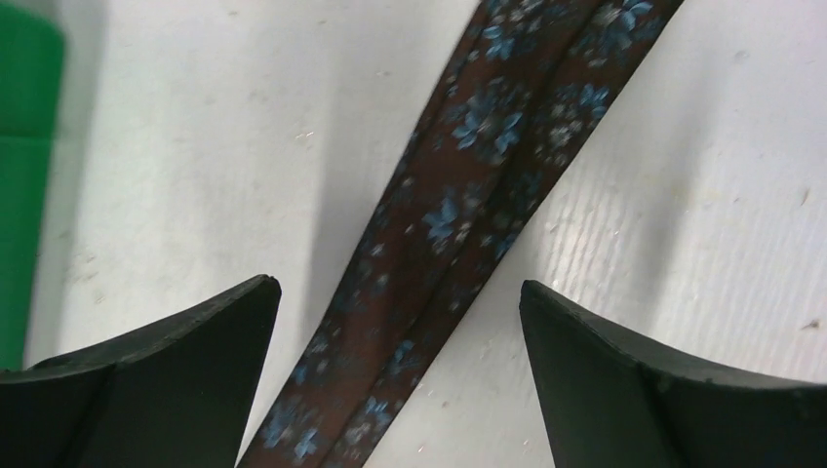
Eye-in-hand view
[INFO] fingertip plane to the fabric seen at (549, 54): 69 mm.
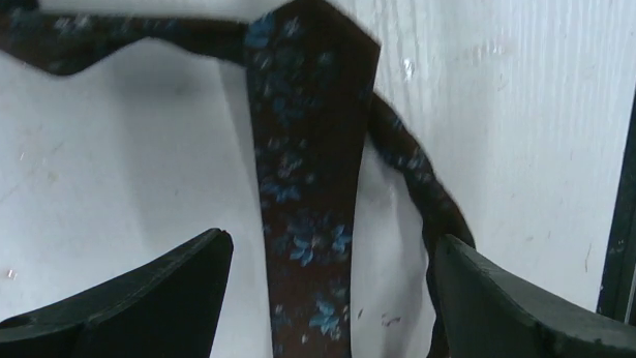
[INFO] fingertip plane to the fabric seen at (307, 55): 36 mm.
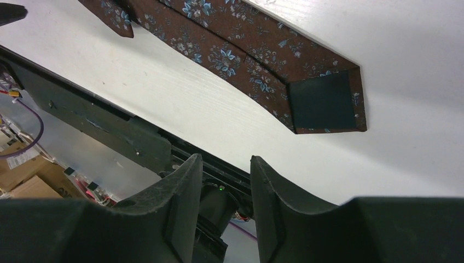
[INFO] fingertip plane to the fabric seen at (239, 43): 94 mm.
